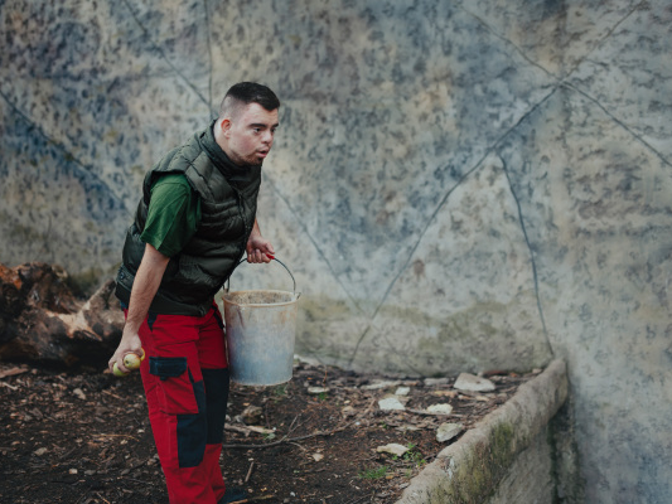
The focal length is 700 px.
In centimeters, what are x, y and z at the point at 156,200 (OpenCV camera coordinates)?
(-63, -18, 246)

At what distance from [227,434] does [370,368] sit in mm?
1118

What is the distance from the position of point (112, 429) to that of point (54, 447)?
317 millimetres

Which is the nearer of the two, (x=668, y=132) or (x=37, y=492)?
(x=37, y=492)

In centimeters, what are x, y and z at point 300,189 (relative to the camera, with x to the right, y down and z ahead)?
(-23, -40, 448)

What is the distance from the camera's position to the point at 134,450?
3500mm

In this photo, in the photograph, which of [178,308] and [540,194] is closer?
[178,308]

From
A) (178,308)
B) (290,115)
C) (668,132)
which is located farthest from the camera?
(290,115)

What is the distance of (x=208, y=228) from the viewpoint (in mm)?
2630

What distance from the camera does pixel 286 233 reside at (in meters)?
4.53

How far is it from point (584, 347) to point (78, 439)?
2814mm

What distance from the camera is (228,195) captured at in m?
2.68

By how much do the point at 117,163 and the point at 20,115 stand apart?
0.89m

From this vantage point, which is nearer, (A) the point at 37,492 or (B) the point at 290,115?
(A) the point at 37,492

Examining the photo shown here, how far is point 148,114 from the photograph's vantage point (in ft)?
15.6

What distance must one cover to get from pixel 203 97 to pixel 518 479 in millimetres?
3022

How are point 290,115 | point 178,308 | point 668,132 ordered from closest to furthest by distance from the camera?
point 178,308 < point 668,132 < point 290,115

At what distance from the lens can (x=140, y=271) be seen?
2483 mm

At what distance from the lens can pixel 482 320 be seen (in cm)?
420

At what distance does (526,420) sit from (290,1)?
283 centimetres

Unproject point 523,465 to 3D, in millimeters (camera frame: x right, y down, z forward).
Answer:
(989, 1126, 3717)

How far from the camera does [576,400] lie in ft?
13.4

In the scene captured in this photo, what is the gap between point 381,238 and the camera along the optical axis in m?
4.33
